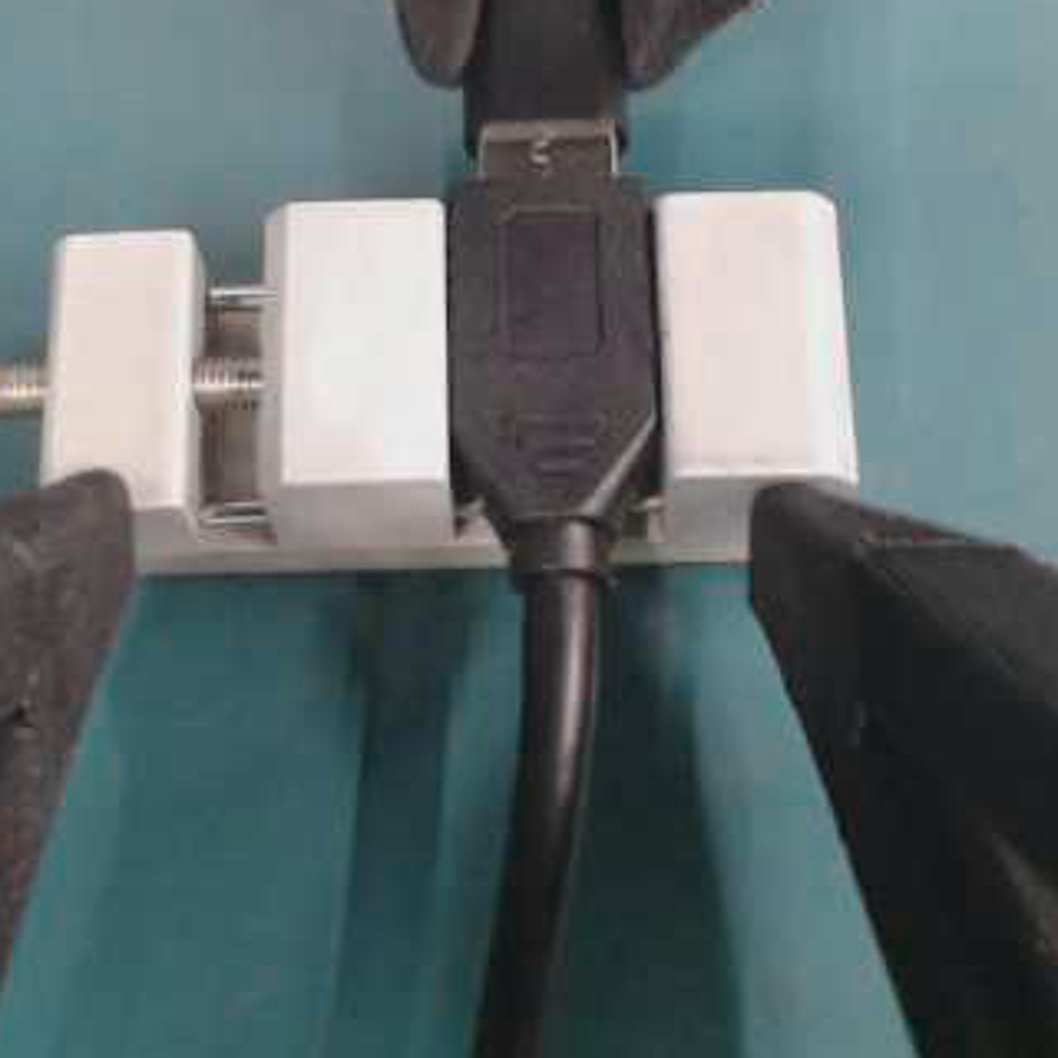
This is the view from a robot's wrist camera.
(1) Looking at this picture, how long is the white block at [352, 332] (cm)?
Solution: It's about 2.8cm long.
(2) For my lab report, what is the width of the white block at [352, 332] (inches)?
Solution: About 0.6in.
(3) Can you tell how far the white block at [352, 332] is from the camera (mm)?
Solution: It's roughly 167mm from the lens.
